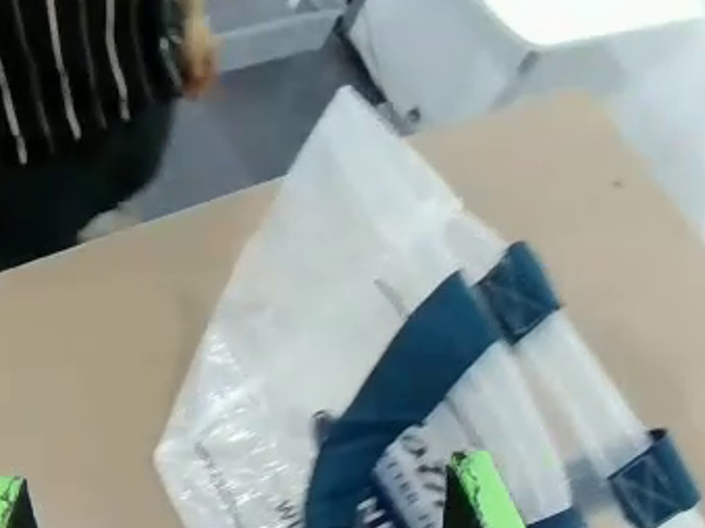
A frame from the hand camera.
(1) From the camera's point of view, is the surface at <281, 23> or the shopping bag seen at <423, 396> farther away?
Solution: The surface at <281, 23>.
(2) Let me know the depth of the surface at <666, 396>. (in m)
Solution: 0.719 m.
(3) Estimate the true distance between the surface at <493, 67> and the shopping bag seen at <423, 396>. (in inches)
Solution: 55.4 in.
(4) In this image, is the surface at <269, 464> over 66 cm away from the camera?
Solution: No.
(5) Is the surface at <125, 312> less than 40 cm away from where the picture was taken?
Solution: No.
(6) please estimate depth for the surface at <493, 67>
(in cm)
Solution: 166.4 cm.
